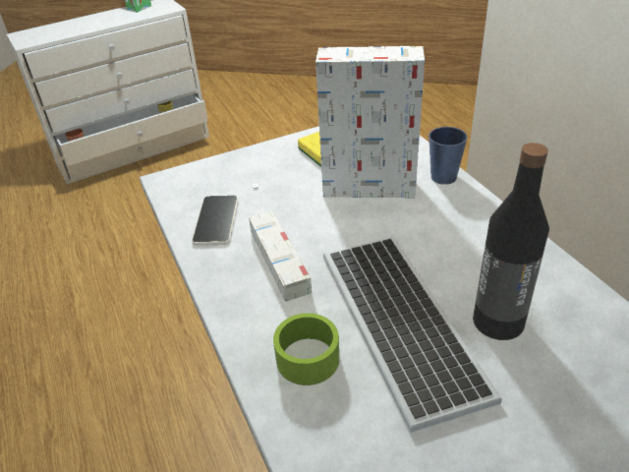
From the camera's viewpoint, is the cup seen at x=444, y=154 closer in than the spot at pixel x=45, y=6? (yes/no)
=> Yes.
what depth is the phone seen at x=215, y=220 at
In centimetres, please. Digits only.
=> 112.0
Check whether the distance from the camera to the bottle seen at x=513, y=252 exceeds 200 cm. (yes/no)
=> No.
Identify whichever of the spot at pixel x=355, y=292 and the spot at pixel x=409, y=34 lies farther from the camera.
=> spot at pixel x=409, y=34
